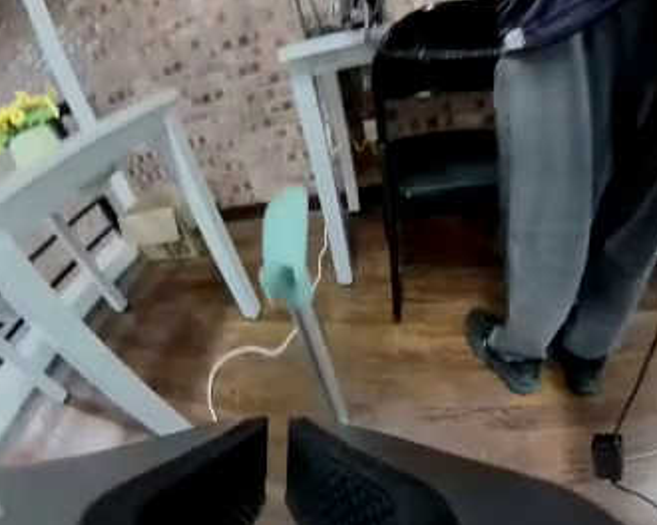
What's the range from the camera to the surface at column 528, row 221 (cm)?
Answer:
43.6 cm
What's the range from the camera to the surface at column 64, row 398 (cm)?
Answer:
80.2 cm
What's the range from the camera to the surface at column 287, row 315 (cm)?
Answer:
98.8 cm
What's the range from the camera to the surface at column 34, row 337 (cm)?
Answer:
97.8 cm
